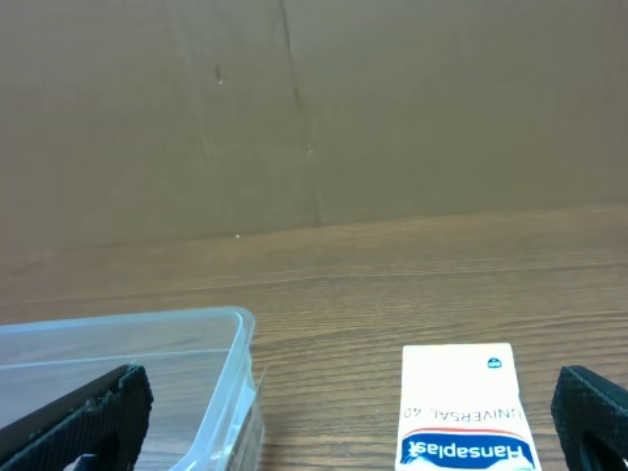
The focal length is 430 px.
Q1. To look directly at the container near column 4, row 368, should a person sharing the camera's viewpoint turn left or right?
[A] left
[B] right
A1. A

Q2. Which side of the frame should the arm head for if it wants to avoid the container near column 4, row 368: right or left?
[A] left
[B] right
A2. B

